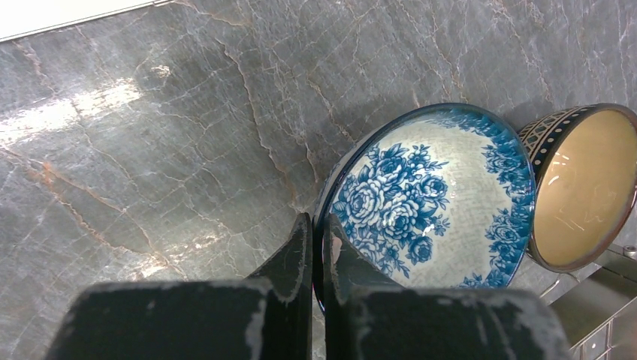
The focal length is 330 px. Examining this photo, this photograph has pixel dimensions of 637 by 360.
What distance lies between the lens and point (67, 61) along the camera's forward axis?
13.8 centimetres

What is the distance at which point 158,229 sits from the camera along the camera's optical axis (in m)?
0.17

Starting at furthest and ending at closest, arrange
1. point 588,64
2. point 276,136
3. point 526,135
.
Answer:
point 588,64, point 526,135, point 276,136

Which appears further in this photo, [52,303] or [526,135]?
[526,135]

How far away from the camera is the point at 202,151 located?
16.8 centimetres

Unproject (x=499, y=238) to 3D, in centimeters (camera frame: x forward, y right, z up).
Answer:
(17.3, 9.4, -3.1)

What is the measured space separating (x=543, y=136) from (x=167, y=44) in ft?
0.70

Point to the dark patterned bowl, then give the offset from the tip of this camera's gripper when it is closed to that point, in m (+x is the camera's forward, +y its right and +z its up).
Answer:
[581,187], offset (0.091, 0.195, 0.014)

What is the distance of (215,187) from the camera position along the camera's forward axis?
175mm

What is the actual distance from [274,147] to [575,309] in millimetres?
247

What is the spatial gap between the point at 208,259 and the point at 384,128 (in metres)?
0.12

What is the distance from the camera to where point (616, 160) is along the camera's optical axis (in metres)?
0.22

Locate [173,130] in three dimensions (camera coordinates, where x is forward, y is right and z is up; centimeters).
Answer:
(16.1, -7.5, 2.5)

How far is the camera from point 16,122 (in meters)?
0.14

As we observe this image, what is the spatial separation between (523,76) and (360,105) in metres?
0.14

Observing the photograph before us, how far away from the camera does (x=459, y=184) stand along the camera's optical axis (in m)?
0.17

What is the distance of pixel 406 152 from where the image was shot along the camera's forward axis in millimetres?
161

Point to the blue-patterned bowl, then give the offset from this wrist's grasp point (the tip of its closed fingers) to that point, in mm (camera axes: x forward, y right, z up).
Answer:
(431, 202), offset (29, 61, 7)

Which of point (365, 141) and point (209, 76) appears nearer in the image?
point (365, 141)

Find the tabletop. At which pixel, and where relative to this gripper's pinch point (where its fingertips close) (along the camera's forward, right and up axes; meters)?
[151, 151], offset (0.010, -0.083, 0.033)
